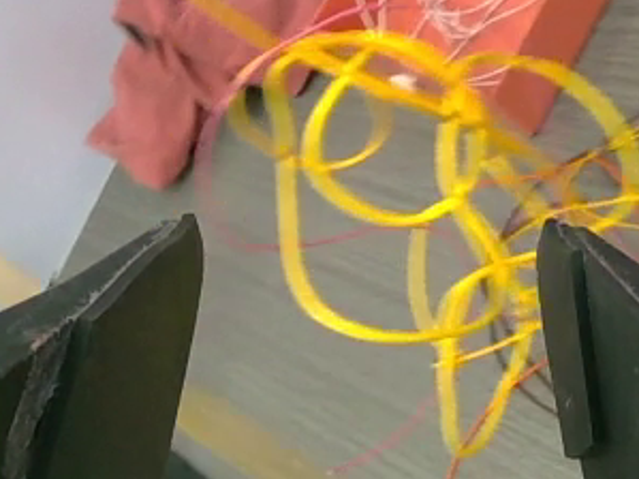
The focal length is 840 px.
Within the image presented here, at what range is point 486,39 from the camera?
1.844 feet

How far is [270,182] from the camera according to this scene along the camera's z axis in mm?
664

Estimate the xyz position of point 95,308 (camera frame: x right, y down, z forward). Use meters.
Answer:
(-0.026, 0.008, 0.102)

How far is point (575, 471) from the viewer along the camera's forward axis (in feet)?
1.429

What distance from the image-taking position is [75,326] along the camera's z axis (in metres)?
0.096

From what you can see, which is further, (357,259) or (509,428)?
(357,259)

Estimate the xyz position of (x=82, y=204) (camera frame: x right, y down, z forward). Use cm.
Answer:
(-24.5, -3.9, 89.3)

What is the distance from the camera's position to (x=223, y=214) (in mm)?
688

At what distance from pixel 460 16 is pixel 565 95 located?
4.48 inches

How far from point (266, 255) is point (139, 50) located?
0.243 m

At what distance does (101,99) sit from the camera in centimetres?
86.9

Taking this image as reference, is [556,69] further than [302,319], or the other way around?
[302,319]

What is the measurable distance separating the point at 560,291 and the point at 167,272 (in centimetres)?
6.4

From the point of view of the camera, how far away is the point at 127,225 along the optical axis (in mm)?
773

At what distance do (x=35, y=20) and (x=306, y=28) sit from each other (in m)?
0.316

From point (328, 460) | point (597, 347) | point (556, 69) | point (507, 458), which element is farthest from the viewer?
point (328, 460)

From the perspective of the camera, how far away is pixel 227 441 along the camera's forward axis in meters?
0.605

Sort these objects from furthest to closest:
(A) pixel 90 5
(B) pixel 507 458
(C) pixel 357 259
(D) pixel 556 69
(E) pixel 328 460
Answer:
(A) pixel 90 5
(C) pixel 357 259
(E) pixel 328 460
(D) pixel 556 69
(B) pixel 507 458

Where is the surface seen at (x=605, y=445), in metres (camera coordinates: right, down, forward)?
(0.039, 0.028, 0.113)

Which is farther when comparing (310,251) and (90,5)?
(90,5)

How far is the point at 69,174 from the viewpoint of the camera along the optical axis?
2.861 feet

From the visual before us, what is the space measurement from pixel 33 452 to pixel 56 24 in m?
0.798
